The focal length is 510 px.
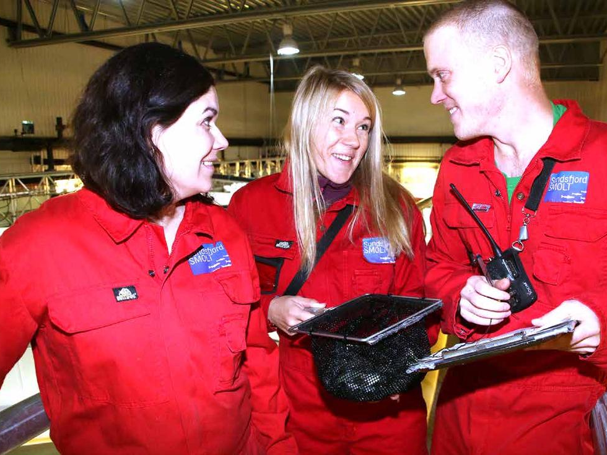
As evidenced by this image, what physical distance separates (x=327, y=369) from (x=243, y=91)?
63.2 ft

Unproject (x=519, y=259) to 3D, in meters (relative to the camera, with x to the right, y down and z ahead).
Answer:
(0.59, 0.09, 1.39)

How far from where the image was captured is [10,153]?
1148 centimetres

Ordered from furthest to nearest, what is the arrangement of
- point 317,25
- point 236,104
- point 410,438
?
point 236,104 > point 317,25 > point 410,438

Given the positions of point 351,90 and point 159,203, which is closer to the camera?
point 159,203

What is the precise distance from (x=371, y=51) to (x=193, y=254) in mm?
11892

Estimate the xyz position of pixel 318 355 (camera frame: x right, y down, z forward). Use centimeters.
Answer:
(4, 38, 148)

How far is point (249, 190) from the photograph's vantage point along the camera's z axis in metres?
2.12

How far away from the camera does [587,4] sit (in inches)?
453

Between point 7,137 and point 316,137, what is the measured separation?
1147 cm

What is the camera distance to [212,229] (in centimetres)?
148

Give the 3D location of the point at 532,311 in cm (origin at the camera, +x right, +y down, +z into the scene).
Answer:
(68, 25, 150)

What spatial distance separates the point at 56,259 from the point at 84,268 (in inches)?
2.6

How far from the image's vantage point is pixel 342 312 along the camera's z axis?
60.9 inches

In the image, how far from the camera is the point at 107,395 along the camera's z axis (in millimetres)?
1228

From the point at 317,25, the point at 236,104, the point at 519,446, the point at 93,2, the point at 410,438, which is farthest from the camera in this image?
the point at 236,104

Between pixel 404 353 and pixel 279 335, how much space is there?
69 centimetres

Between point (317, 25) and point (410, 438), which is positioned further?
point (317, 25)

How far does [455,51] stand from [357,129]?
1.76ft

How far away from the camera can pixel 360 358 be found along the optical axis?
143cm

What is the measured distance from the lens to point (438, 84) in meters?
1.68

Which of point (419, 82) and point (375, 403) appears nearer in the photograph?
point (375, 403)

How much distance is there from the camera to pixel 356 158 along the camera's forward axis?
6.66 ft
